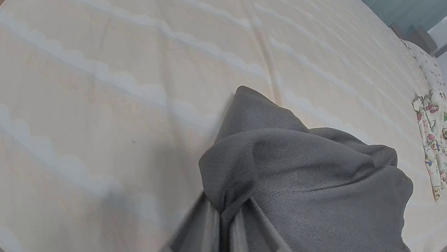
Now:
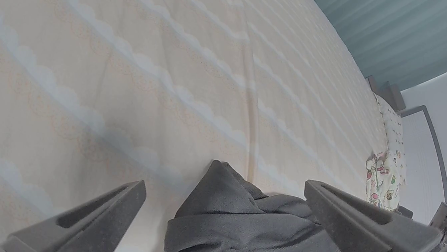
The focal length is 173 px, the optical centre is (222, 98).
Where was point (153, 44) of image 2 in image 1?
[148, 5]
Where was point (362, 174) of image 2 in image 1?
[411, 116]
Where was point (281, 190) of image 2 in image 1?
[323, 125]
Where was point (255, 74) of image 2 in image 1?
[260, 16]
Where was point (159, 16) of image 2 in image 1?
out of view
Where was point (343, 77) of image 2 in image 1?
[362, 21]
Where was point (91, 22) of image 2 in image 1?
[89, 2]
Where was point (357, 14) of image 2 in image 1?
out of view
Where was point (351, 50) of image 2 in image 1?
[364, 1]
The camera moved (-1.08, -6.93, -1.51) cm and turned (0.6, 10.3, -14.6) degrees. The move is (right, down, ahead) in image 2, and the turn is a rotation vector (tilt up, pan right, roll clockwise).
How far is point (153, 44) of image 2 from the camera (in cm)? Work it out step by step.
Match in image 1: (148, 5)
Lens distortion: too large to triangulate
Estimated depth ≈ 18.0 cm
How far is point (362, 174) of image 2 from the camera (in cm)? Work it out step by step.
Match in image 1: (411, 116)
Lens distortion: too large to triangulate
Estimated depth ≈ 45.4 cm
